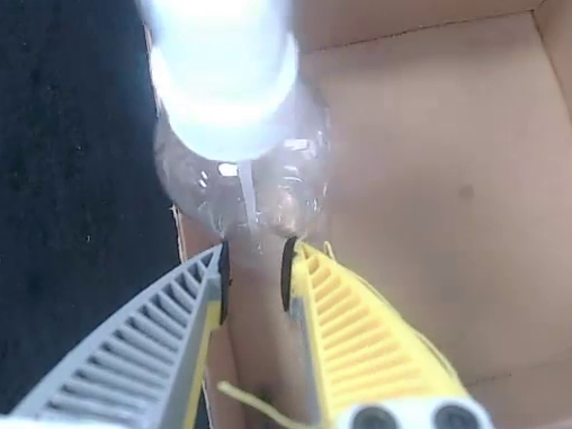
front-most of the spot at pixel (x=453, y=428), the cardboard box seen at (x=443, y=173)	The spot at pixel (x=453, y=428).
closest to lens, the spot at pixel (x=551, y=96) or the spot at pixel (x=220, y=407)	The spot at pixel (x=220, y=407).
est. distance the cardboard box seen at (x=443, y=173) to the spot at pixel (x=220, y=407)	12.0 cm.
